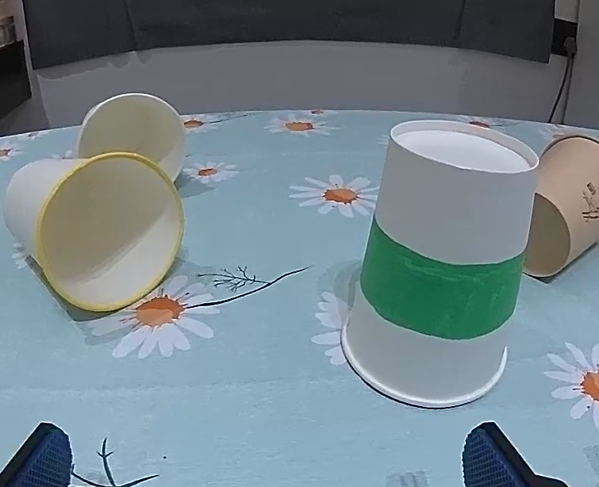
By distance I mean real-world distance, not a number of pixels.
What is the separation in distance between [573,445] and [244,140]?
34.7cm

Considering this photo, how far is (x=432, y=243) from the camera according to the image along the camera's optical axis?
0.502 feet

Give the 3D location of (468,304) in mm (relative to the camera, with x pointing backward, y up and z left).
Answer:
(-158, -20, -58)

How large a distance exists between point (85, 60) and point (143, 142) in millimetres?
765

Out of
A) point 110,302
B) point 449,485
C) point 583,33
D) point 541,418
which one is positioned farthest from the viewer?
point 583,33

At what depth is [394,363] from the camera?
6.88 inches

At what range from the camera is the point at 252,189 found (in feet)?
1.093

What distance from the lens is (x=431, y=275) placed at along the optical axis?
0.514 ft

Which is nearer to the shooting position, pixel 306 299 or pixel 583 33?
pixel 306 299

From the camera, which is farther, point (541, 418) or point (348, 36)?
point (348, 36)

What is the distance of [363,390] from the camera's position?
0.182 meters

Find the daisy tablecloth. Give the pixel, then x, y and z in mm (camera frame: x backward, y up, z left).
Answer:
(251, 409), at (-172, -61, 17)

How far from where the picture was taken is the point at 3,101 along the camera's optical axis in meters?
0.806

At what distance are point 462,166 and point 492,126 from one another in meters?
0.409

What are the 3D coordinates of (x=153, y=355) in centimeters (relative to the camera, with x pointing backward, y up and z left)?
(-19.4, -4.6, 6.1)

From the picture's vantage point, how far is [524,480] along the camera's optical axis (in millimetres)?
81

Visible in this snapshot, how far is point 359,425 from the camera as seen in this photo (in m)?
0.167

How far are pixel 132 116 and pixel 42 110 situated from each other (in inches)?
32.71
